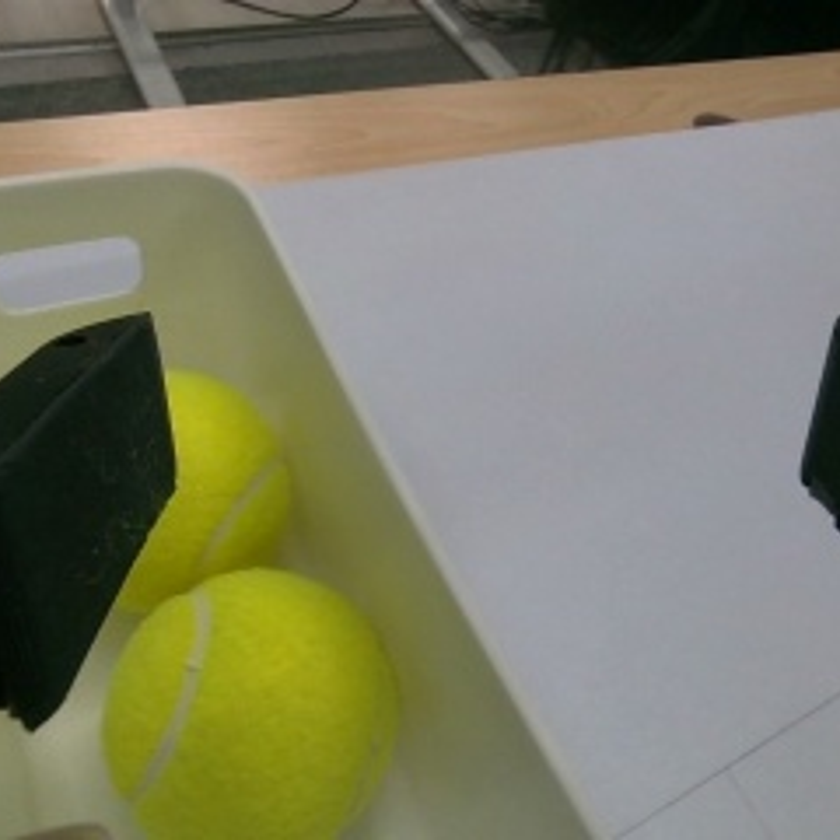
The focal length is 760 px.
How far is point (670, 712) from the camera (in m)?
0.239
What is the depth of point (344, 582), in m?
0.202
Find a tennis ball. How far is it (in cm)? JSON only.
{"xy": [253, 708], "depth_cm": 16.0}
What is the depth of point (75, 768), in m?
0.198
